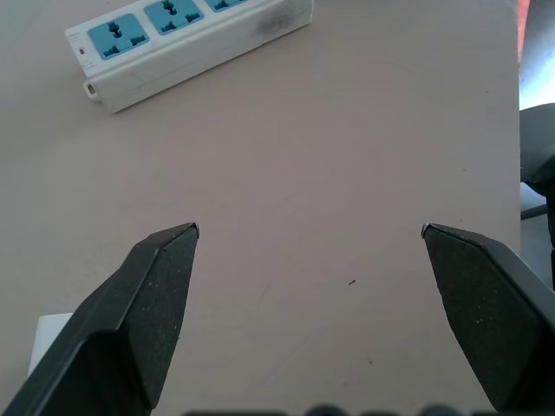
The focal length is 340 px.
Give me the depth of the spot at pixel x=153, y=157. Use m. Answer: ~0.235 meters.
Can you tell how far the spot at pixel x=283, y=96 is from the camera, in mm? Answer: ~252 millimeters.
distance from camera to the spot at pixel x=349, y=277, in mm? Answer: ~191 millimeters.
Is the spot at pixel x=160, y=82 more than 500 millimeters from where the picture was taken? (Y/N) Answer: N.
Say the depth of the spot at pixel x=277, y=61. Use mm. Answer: ~266 millimeters.
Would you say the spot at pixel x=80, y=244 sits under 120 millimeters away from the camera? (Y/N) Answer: N.
